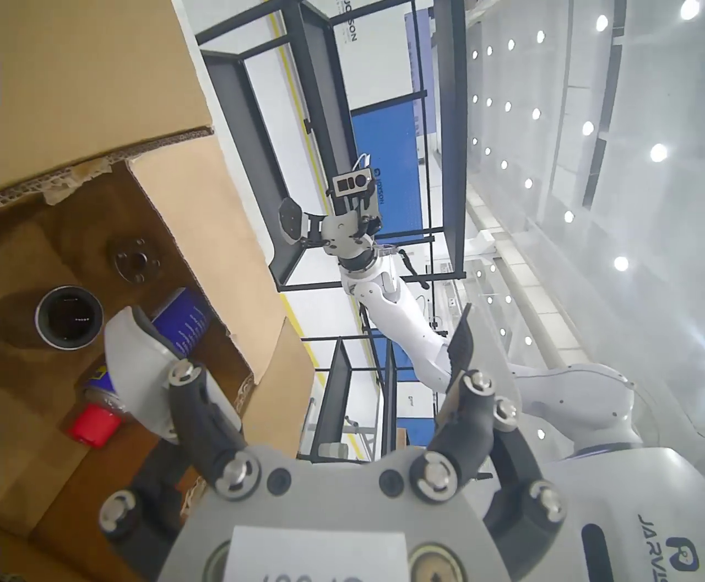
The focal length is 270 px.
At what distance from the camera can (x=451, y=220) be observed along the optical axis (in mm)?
850

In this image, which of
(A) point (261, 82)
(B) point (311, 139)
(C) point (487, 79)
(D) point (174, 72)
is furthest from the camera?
(C) point (487, 79)

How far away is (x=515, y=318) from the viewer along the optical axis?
5121 mm

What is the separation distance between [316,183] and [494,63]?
443.7 centimetres

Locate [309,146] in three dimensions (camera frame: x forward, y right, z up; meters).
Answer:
(2.684, -0.279, 1.532)

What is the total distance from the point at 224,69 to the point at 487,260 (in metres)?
5.981

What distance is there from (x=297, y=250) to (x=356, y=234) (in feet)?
3.144

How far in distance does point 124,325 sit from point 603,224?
5.915m

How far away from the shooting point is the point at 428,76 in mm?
2215

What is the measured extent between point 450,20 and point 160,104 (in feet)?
2.150

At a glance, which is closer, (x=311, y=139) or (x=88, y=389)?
(x=88, y=389)

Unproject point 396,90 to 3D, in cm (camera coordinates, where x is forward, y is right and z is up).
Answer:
(226.6, 52.7, 181.7)

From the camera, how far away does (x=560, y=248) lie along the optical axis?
15.806 ft

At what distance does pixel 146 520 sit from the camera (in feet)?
0.206

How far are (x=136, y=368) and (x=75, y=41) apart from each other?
0.186 meters

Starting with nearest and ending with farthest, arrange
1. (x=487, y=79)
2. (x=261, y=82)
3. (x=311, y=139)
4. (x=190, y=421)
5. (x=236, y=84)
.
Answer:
(x=190, y=421), (x=236, y=84), (x=261, y=82), (x=311, y=139), (x=487, y=79)

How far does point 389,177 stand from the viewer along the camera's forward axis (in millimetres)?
2723

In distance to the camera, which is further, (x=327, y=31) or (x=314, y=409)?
(x=314, y=409)

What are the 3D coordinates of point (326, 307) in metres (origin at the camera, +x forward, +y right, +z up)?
(2.728, -0.103, -0.125)

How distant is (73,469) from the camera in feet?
0.687

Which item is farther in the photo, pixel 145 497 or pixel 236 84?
pixel 236 84

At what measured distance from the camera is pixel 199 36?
58.2cm

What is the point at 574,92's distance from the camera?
373.0 cm
